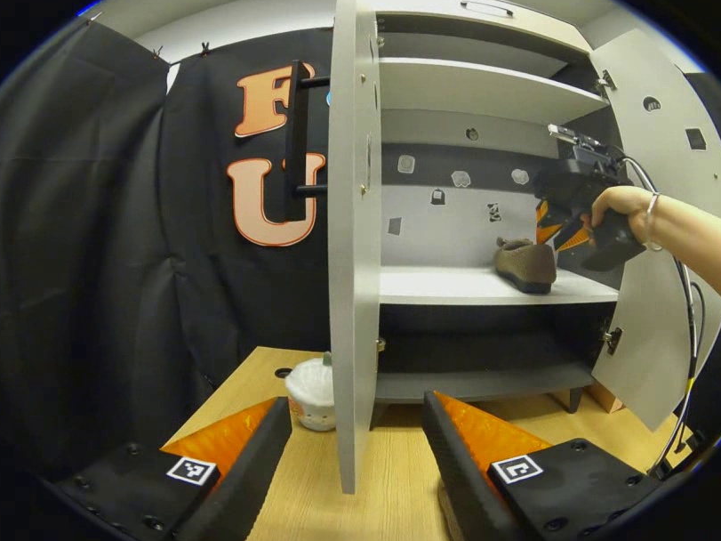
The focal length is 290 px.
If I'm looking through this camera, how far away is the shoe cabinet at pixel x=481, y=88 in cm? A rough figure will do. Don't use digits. forty-one centimetres
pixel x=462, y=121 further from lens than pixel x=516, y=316 no
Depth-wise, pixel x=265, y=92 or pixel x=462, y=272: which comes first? pixel x=462, y=272
